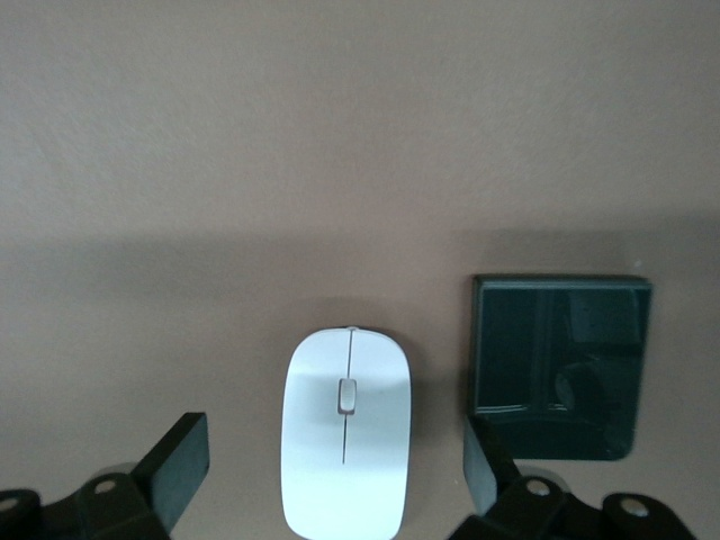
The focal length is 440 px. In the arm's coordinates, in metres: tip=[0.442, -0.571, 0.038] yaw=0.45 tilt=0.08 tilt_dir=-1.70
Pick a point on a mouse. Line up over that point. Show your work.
Mouse: pixel (345, 399)
Where the gripper would land: (342, 410)
Gap right in the picture: about 0.002 m
Gap up in the picture: about 0.004 m
Picture right, in the arm's axes = (cos(yaw), sin(yaw)) = (cos(0.45), sin(0.45)) = (0.900, 0.435)
Picture up, in the arm's axes = (-sin(yaw), cos(yaw)) = (-0.435, 0.900)
Move = gap right * picture right + gap up * picture up = 0.002 * (0.900, 0.435) + 0.004 * (-0.435, 0.900) = (0.000, 0.004) m
Target = tip + move = (0.442, -0.571) + (0.000, 0.004) = (0.442, -0.567) m
Length of the move = sqrt(0.000^2 + 0.004^2) = 0.004 m
Lined up to begin with (within 0.02 m)? 0.004 < 0.02, so yes
